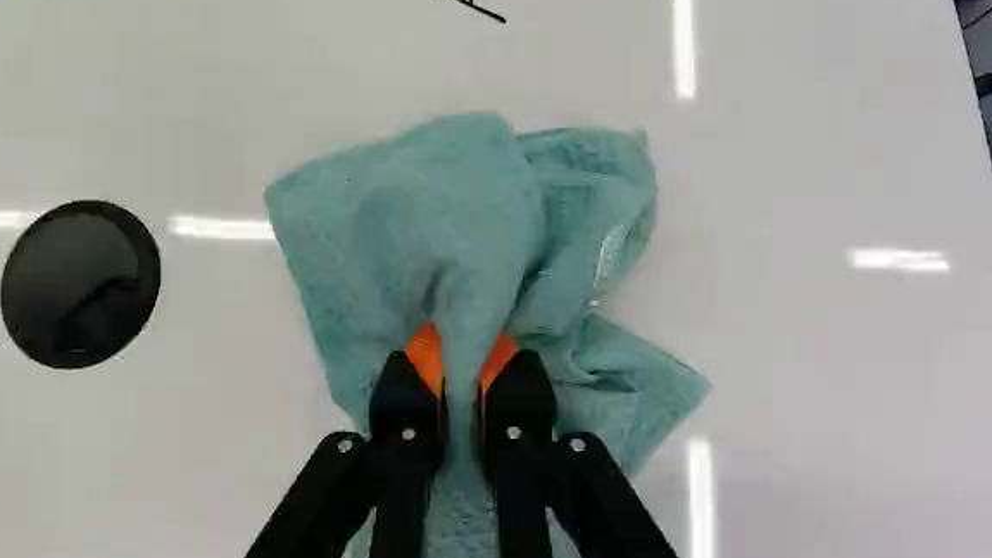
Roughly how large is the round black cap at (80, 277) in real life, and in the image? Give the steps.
Actual span ~ 9.1 cm
Opposite edges: (80, 201), (80, 368)
Span in pixels = 368 - 201 = 167 px
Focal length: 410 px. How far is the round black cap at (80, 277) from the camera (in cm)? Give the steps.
Depth = focal length * actual span / span in pixels = 410 * 9.1 / 167 = 22.3 cm
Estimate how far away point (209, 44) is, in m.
0.238
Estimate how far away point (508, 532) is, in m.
0.097
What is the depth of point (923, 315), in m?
0.209
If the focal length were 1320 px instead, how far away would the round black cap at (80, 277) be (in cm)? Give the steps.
Depth = focal length * actual span / span in pixels = 1320 * 9.1 / 167 = 71.9 cm
